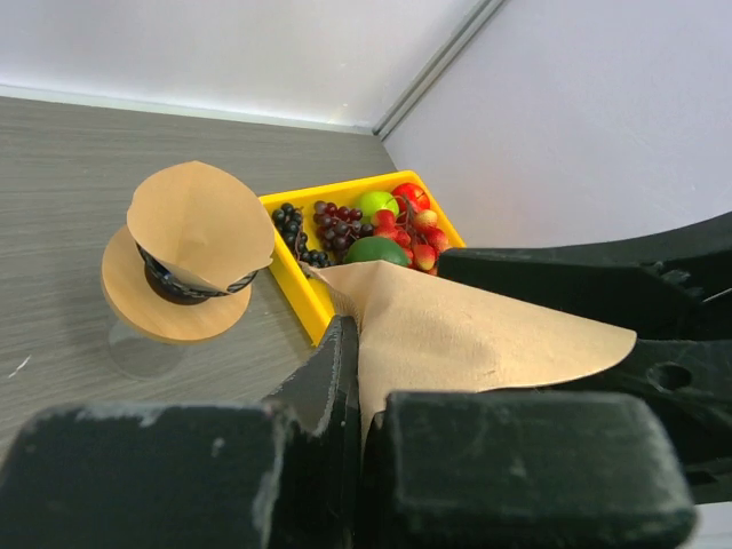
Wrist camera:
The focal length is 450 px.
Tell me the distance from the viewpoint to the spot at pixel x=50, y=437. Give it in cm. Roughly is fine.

~3 cm

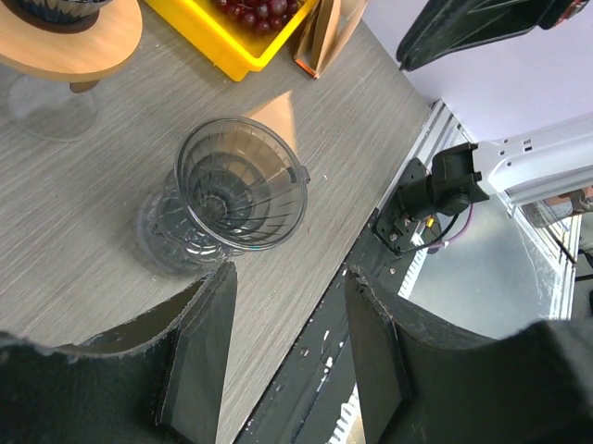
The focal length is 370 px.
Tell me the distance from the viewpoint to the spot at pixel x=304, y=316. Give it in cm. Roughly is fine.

~46 cm

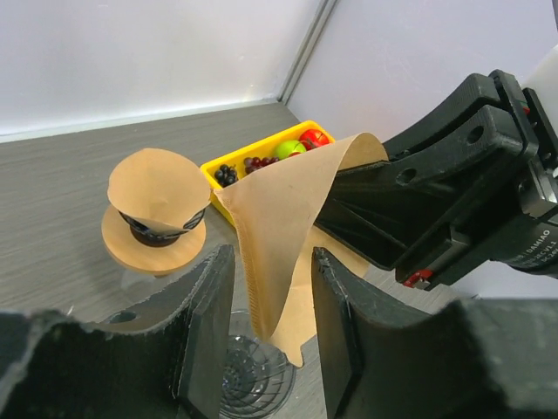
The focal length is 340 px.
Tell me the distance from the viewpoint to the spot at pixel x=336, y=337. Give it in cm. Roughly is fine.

~9 cm

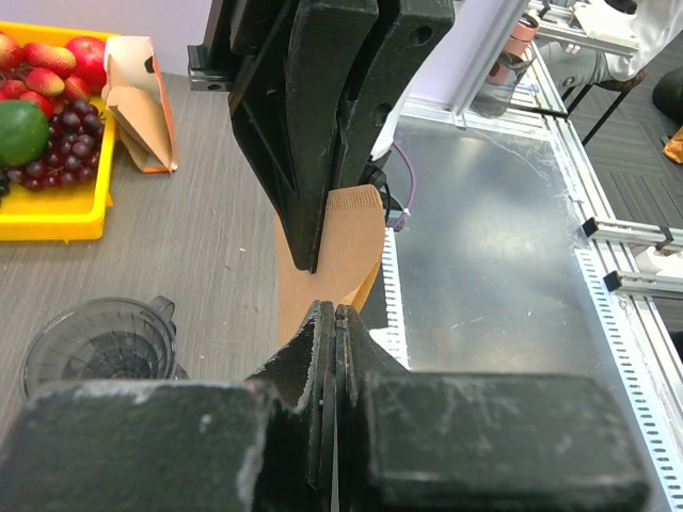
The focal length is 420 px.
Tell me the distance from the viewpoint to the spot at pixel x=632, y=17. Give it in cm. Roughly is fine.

~116 cm

